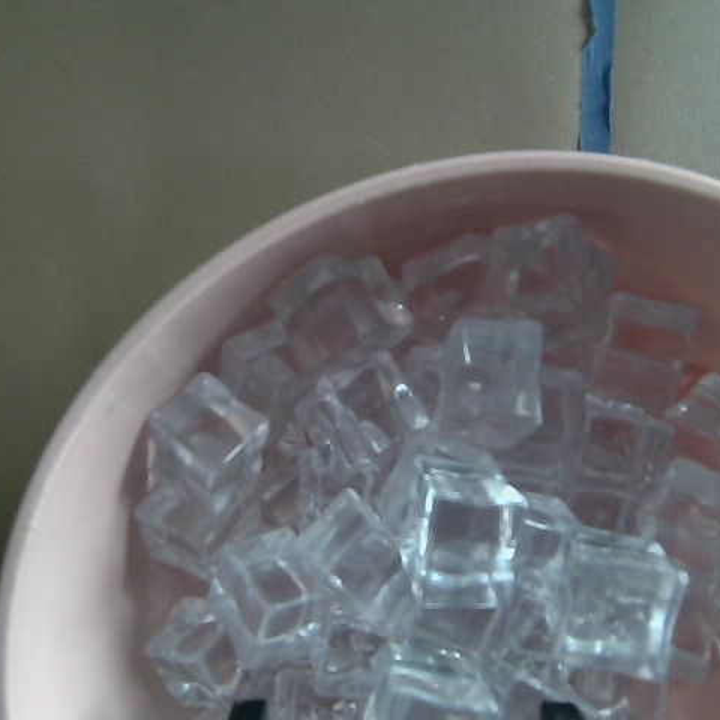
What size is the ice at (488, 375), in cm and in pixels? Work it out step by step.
Actual span ~ 3.0 cm
Edges: (486, 447), (491, 320)
Span in pixels = sqrt((491 - 486)**2 + (447 - 320)**2) = 127 px
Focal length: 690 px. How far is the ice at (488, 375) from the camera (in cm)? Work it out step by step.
Distance from the camera = focal length * actual span / span in pixels = 690 * 3.0 / 127 = 16.3 cm
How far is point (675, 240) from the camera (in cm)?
14.5
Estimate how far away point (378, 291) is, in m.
0.163
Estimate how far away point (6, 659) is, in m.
0.126
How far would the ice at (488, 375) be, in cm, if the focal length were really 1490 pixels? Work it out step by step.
Distance from the camera = focal length * actual span / span in pixels = 1490 * 3.0 / 127 = 35.2 cm
